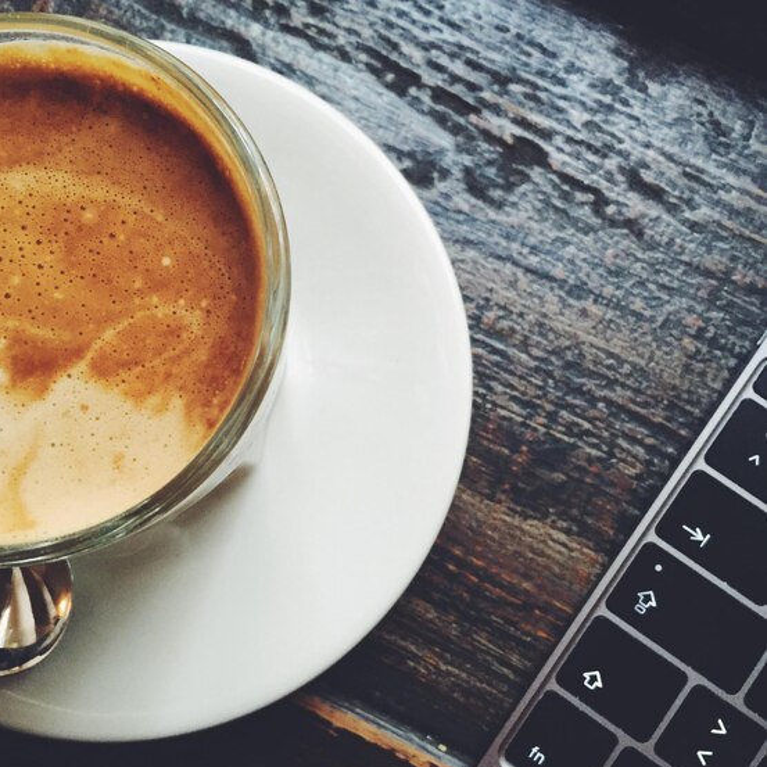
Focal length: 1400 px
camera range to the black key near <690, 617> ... 273 millimeters
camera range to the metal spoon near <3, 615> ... 279 millimeters
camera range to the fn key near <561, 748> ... 275 millimeters
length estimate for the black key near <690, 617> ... 31 millimeters
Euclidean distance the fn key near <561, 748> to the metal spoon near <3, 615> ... 113 millimeters
